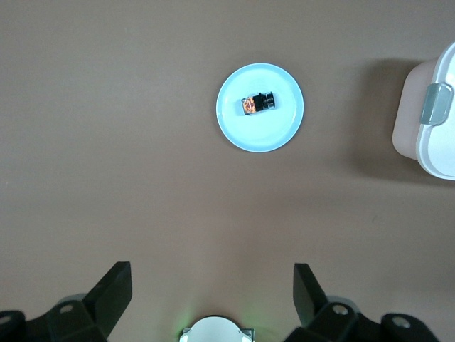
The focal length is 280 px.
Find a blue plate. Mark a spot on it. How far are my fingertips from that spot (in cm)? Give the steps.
Where the fingertips would meet: pixel (212, 278), depth ≈ 16.4 cm
Blue plate: pixel (263, 131), depth ≈ 60.6 cm
Forward = object depth − fingertip depth = 60.6 − 16.4 = 44.2 cm
Right of the fingertips ≈ 8.4 cm
Down from the fingertips ≈ -15.6 cm
Straight-line distance = √(forward² + right² + down²) = √(44.2² + 8.4² + (-15.6)²) = 47.6 cm
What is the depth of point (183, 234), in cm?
67.2
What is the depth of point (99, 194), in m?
0.66
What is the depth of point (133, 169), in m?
0.64
